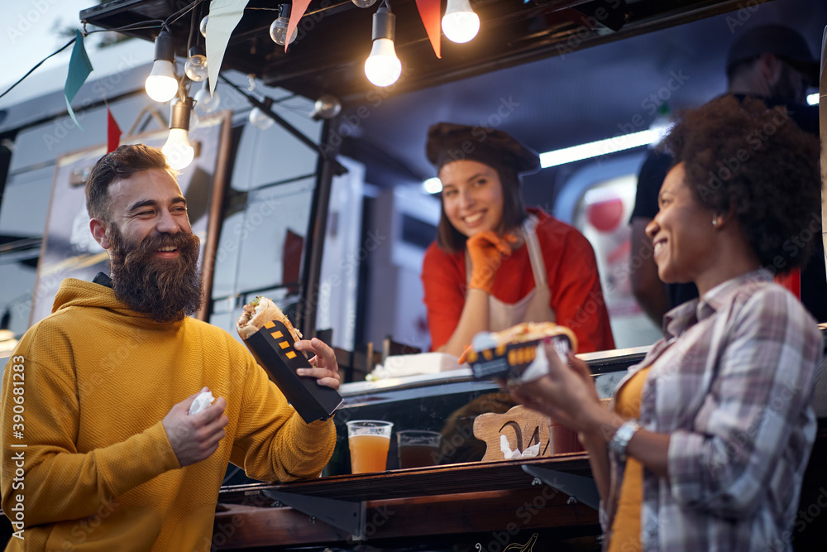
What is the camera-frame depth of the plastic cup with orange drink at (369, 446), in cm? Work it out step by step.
Edges: (369, 420), (369, 472)
Actual span across the line of sight ~ 18.5 cm
Span in pixels = 472 - 420 = 52 px
Focal length ~ 760 px
Distance from the camera = focal length * actual span / span in pixels = 760 * 18.5 / 52 = 270.4 cm
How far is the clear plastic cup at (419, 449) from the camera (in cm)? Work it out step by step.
Edges: (397, 442), (440, 442)
Actual span across the line of sight ~ 15.5 cm
Span in pixels = 440 - 397 = 43 px
Distance from the camera = focal length * actual span / span in pixels = 760 * 15.5 / 43 = 274.0 cm
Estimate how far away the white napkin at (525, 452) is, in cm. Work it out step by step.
Edges: (499, 444), (539, 454)
Actual span across the line of sight ~ 13.5 cm
Span in pixels = sqrt((539 - 499)**2 + (454 - 444)**2) = 41 px
Distance from the camera = focal length * actual span / span in pixels = 760 * 13.5 / 41 = 250.2 cm
